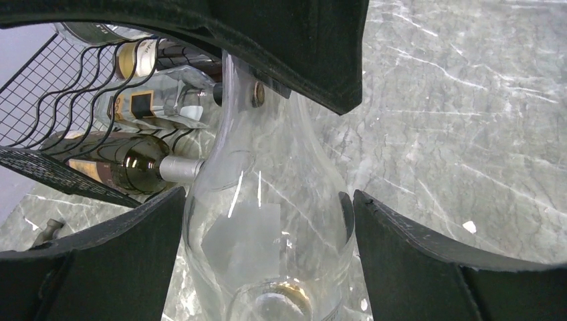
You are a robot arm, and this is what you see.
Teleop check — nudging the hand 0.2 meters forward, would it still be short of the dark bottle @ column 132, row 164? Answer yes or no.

No

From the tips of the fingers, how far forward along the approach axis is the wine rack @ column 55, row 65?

0.282 meters

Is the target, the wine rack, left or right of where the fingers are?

Left

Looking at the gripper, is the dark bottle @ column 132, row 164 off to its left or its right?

Left

